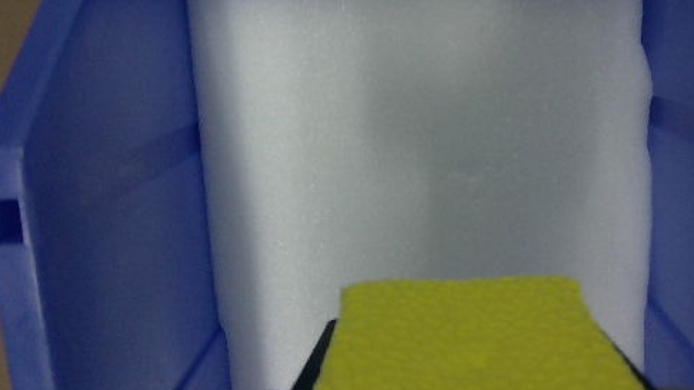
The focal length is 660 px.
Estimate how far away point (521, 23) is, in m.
0.244
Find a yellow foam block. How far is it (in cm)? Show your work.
Pixel: (499, 367)
Opposite edges: (323, 367), (627, 367)
Size in pixels = 627 - 323 = 304 px
True size ~ 5.7 cm
Distance = focal length * true size / size in pixels = 660 * 5.7 / 304 = 12.4 cm
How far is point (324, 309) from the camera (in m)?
0.261
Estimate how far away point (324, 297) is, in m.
0.260
